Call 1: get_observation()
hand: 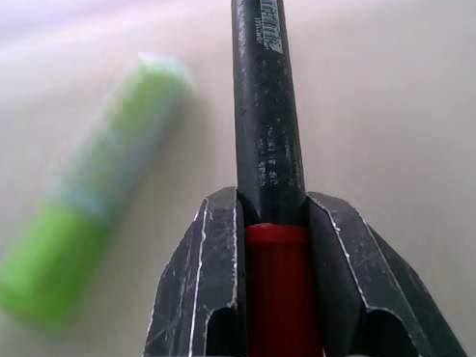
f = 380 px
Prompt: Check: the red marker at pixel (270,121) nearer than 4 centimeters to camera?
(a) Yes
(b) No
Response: b

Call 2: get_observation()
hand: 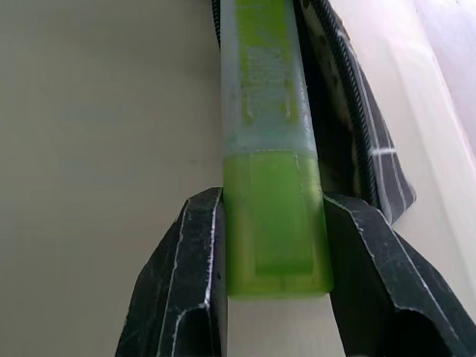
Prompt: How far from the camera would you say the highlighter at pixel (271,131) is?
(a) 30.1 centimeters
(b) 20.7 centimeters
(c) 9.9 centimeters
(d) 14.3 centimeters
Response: c

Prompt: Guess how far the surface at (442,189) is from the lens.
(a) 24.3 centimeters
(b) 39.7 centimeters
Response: a

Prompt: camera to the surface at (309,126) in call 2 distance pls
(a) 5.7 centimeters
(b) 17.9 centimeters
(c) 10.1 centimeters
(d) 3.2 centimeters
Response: c

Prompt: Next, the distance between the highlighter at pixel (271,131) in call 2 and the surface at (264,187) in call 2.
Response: 1.6 centimeters

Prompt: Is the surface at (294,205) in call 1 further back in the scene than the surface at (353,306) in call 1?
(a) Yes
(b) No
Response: a

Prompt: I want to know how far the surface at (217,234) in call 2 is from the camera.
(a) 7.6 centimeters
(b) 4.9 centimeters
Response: a

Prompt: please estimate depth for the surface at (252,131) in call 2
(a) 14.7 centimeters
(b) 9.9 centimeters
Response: b

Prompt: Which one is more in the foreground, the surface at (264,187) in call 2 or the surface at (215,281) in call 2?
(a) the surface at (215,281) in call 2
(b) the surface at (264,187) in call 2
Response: a

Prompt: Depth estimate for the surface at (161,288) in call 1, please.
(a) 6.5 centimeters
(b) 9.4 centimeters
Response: a

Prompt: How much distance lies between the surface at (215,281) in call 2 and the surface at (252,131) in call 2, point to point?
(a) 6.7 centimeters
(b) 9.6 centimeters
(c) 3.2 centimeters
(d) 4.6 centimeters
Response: d

